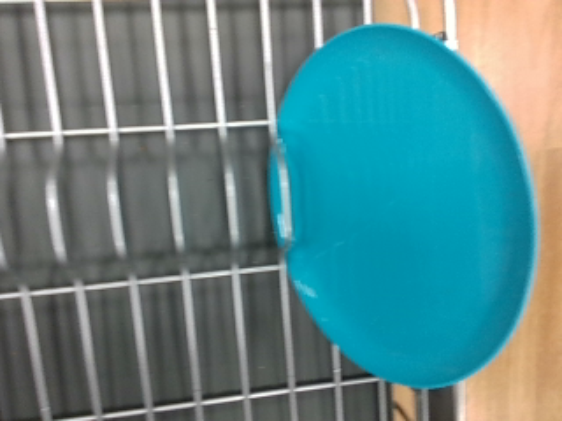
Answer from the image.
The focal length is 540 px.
Input: depth of the point at (x=429, y=171)
No need to be exact. Say it as you would aloud.
Output: Two hundred fifty-two millimetres.
Input: For this photo, is the point at (x=21, y=244) or the point at (x=415, y=360) closer to the camera?
Output: The point at (x=415, y=360).
Input: is the camera less than 700 millimetres away from the point at (x=253, y=195)
Output: Yes.
